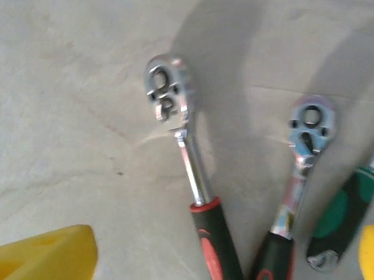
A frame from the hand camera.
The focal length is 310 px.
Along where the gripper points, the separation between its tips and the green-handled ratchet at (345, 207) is 7.2 centimetres.
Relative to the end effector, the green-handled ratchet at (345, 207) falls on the right.
